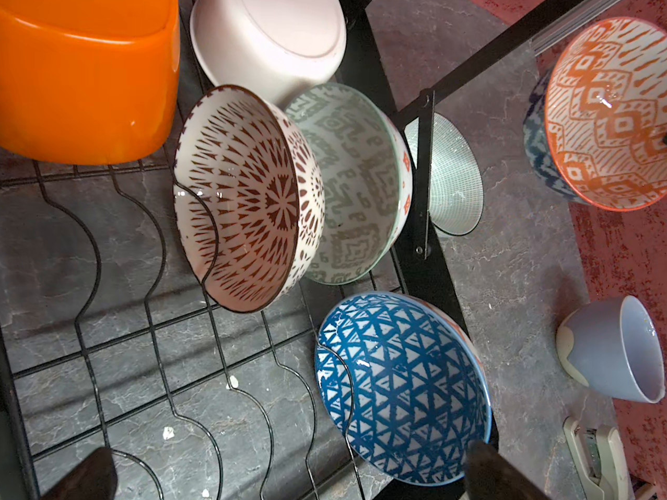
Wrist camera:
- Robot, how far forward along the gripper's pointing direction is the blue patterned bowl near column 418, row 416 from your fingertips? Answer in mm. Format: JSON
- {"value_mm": 109}
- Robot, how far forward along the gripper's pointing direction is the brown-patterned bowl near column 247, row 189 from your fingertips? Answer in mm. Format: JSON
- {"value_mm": 175}
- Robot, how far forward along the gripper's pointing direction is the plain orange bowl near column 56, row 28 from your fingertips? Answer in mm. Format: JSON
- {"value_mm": 95}
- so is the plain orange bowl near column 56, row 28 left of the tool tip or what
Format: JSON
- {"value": true}
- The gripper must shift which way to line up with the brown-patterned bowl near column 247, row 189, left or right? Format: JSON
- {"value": "left"}
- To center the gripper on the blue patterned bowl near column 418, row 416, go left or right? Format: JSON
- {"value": "right"}
